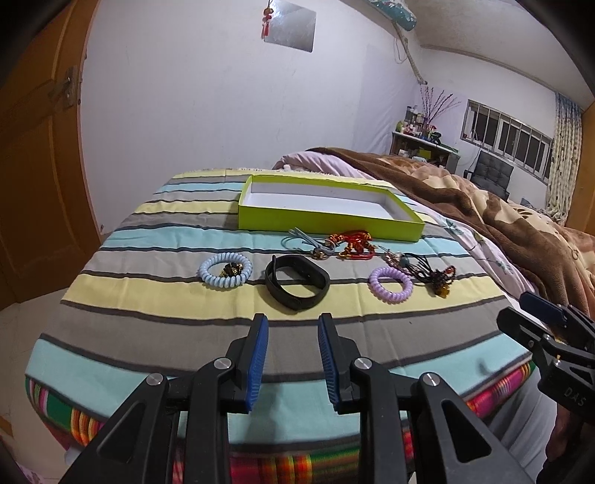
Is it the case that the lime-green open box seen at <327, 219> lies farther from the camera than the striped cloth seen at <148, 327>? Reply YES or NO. YES
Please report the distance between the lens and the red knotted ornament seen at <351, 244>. 27.9 centimetres
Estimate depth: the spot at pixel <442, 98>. 175.7 centimetres
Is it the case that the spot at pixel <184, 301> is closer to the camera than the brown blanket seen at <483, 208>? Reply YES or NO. YES
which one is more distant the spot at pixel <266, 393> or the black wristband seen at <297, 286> the black wristband seen at <297, 286>
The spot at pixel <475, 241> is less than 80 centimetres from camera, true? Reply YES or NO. YES
